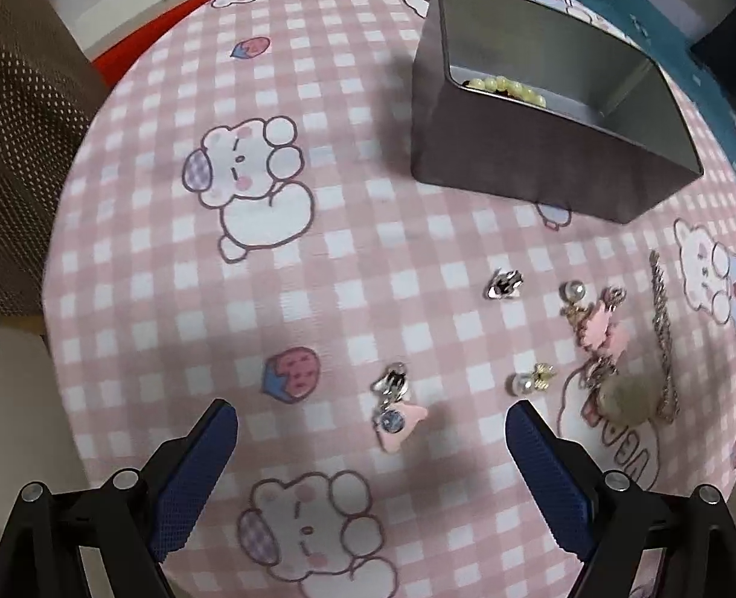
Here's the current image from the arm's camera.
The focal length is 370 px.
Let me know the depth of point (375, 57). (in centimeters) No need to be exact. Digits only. 19
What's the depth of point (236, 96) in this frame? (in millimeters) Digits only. 177
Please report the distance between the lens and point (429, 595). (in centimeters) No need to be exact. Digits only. 13
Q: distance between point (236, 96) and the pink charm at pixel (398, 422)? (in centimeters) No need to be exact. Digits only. 19
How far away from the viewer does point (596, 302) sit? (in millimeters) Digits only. 168
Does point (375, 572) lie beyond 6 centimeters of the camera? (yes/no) yes
